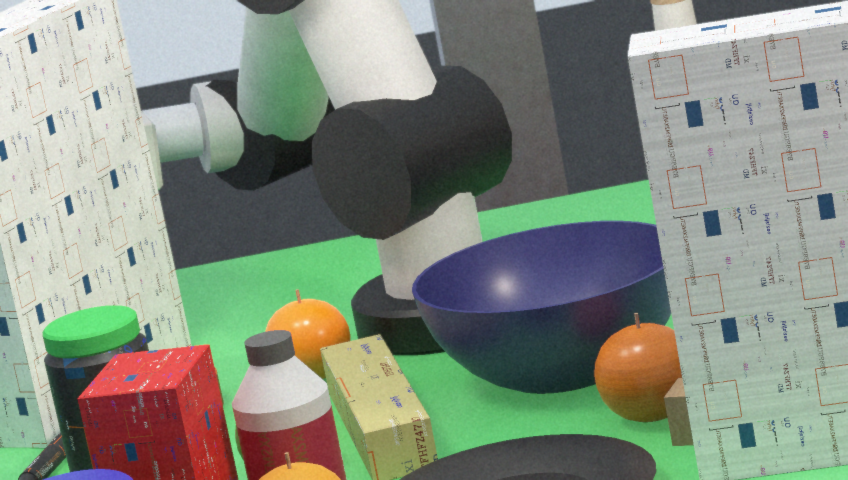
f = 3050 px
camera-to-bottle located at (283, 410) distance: 6.2 ft
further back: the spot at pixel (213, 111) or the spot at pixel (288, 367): the spot at pixel (213, 111)
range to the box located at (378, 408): 6.6 ft
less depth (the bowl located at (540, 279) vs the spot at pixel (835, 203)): the spot at pixel (835, 203)
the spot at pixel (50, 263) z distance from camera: 7.2 ft
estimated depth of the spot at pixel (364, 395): 6.7 ft
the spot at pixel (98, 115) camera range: 7.4 ft
